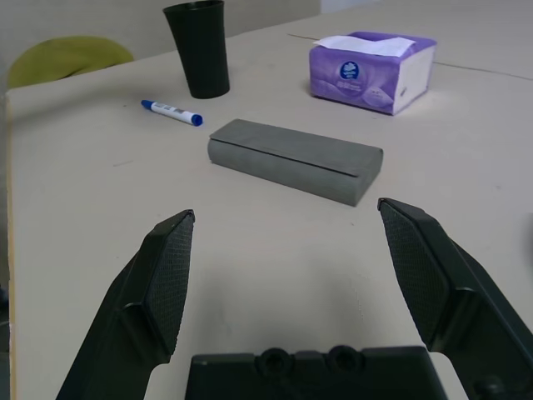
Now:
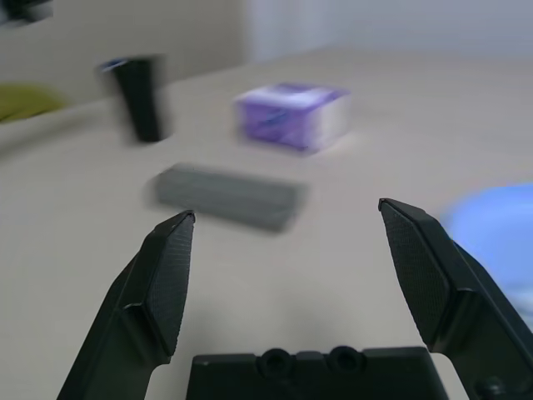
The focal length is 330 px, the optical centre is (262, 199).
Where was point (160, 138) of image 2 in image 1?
[219, 93]
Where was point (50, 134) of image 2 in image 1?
[114, 87]
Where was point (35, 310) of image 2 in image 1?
[93, 264]
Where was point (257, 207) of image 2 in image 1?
[325, 173]
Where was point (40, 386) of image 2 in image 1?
hidden
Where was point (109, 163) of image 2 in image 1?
[168, 118]
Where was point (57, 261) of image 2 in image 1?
[115, 216]
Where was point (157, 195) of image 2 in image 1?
[216, 153]
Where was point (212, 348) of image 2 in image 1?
[268, 327]
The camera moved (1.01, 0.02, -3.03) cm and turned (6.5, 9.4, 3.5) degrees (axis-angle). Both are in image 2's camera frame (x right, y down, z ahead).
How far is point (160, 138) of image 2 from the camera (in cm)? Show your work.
Same point in image 1: (219, 93)
Lens distortion: small
Without the rotation = (219, 93) rotated by (-6.5, -9.4, -3.5) degrees = (159, 134)
Disparity in y = 134 - 138 = -4 px, too small to triangulate
Depth by eye: about 51.7 cm
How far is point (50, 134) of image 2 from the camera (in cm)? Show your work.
Same point in image 1: (114, 87)
Lens distortion: small
Without the rotation = (114, 87) rotated by (-6.5, -9.4, -3.5) degrees = (43, 130)
Disparity in x = 43 - 50 = -7 px, too small to triangulate
Depth by eye: about 57.8 cm
